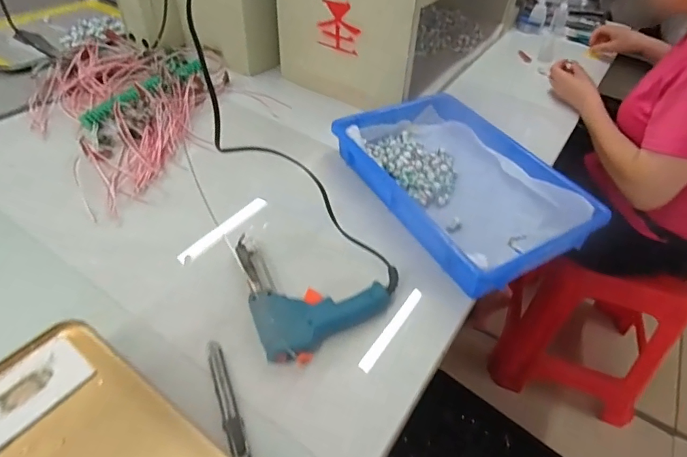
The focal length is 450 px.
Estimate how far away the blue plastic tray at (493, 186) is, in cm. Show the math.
Edge pixels: (332, 123), (610, 216)
Real size: about 44.5 cm
Size in the image = sqrt((610 - 332)^2 + (216 - 123)^2) = 293 px
Distance from the camera = focal length * real size / size in the image = 450 * 44.5 / 293 = 68.3 cm
